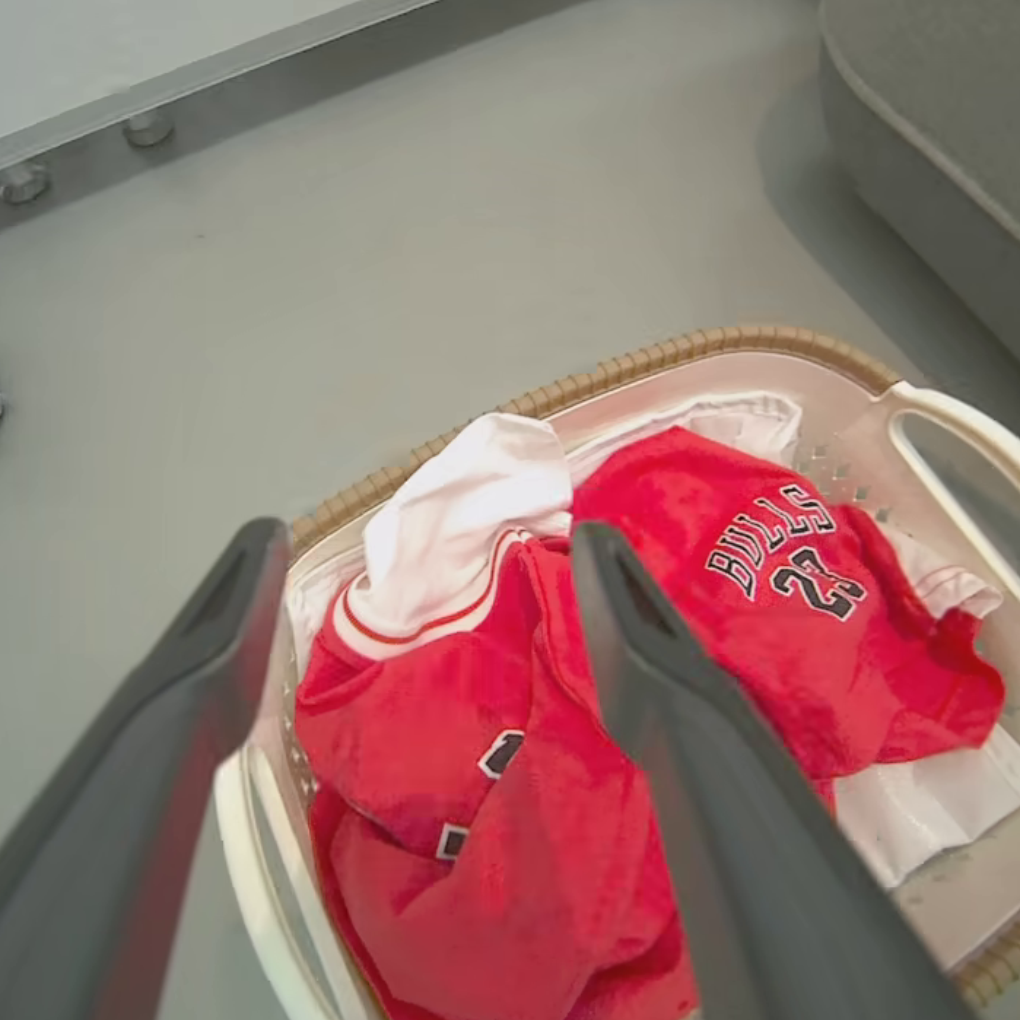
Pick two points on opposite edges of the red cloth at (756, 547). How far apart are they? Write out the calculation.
True size ≈ 16.2 cm
Edges: (655, 435), (939, 751)
Size in the image = √((939 - 655)² + (751 - 435)²) = 425 px
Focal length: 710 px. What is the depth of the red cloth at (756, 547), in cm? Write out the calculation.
Depth = focal length × true size / size in the image = 710 × 16.2 / 425 = 27.1 cm
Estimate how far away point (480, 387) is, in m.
0.46
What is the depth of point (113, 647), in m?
0.41
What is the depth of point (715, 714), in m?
0.07
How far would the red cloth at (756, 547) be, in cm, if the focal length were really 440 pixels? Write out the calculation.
Depth = focal length × true size / size in the image = 440 × 16.2 / 425 = 16.8 cm
